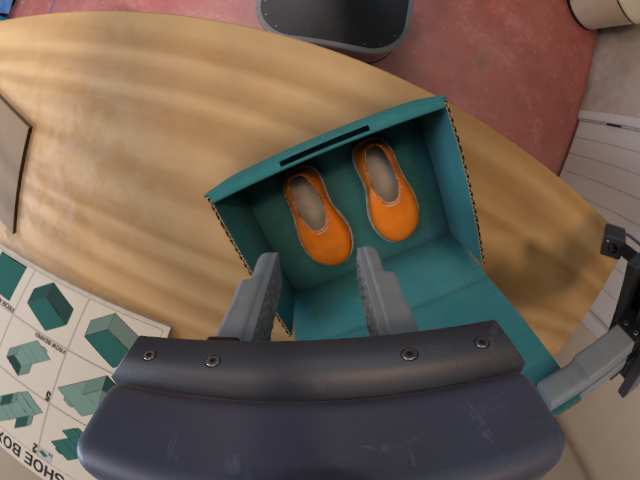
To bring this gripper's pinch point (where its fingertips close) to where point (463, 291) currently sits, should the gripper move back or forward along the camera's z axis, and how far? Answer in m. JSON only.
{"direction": "forward", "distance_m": 0.075}

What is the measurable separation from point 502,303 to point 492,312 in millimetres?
13

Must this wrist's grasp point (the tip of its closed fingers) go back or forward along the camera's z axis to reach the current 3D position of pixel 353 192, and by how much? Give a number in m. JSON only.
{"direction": "forward", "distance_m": 0.125}

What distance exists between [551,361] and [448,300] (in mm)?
110

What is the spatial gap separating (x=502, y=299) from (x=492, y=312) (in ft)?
0.055

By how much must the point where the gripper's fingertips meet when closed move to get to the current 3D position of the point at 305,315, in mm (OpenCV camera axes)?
(-14, 65, 135)

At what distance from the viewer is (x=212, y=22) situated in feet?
0.715

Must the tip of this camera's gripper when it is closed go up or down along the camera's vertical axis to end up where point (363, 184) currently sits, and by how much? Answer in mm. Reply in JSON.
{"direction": "up", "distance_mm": 69}

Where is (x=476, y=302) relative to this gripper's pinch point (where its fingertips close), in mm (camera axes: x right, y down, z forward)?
(134, 39, 57)

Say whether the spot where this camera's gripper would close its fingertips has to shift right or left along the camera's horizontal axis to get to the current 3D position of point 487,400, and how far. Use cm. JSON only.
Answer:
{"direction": "right", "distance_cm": 3.7}

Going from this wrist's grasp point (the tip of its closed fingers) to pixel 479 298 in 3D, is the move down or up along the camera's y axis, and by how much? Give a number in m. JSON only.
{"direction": "down", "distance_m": 0.036}

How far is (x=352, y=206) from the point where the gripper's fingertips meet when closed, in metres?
0.143

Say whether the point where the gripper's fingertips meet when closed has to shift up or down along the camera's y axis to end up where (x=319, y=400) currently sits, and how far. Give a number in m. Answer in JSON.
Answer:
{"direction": "down", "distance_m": 0.021}

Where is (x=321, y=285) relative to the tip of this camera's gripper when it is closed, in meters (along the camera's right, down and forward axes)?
(0.002, 0.037, 0.163)

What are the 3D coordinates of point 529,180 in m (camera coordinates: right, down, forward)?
(0.252, -0.072, 0.282)

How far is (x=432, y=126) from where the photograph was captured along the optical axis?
22.8 cm

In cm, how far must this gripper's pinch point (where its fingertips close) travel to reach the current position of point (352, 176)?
14.5

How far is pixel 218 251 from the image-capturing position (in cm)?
31.7

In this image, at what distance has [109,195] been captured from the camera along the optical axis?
28.7 cm

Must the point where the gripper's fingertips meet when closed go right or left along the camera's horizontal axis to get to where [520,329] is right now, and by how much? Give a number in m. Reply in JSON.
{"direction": "right", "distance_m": 0.151}
